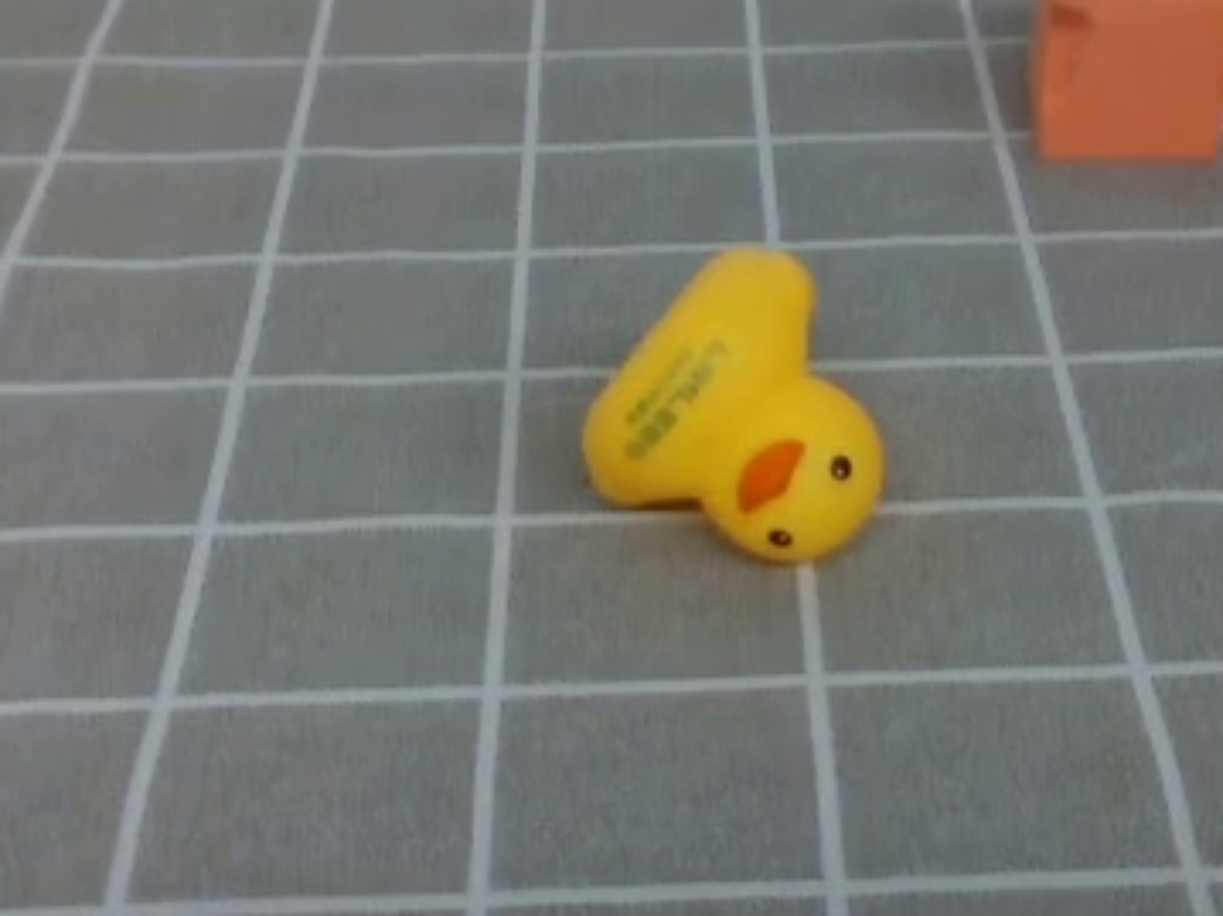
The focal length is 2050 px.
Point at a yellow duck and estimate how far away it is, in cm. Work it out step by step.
Position in the image: (734, 406)
Edge pixels: (649, 335), (871, 520)
Span in pixels = √((871 − 649)² + (520 − 335)²) = 289 px
Physical span ≈ 4.6 cm
Distance from the camera = focal length × physical span / span in pixels = 2050 × 4.6 / 289 = 32.6 cm
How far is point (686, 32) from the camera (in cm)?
47.0
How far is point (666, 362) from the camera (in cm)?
31.6
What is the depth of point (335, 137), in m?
0.437
